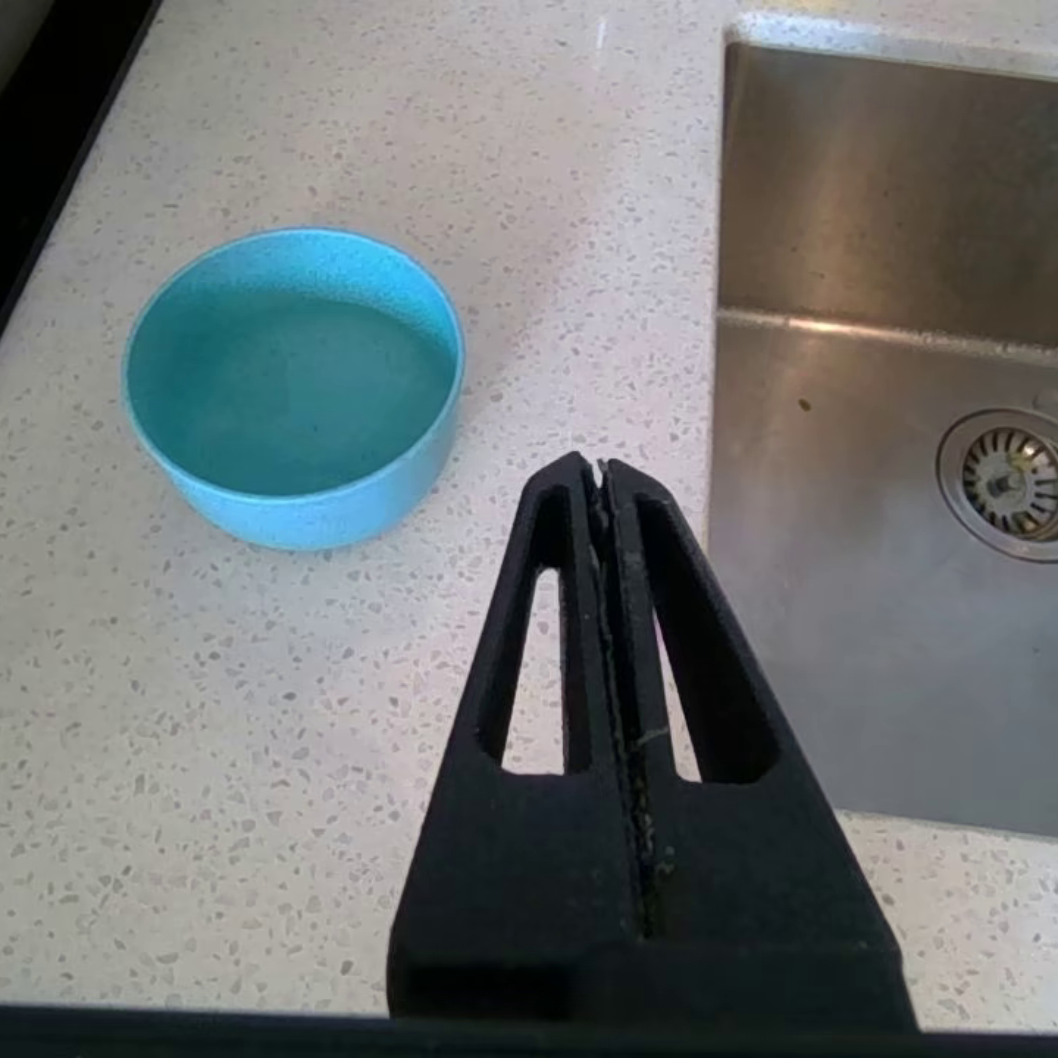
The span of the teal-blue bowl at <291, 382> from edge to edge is 12.4 cm.
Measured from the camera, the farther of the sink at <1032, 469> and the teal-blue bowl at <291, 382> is the sink.
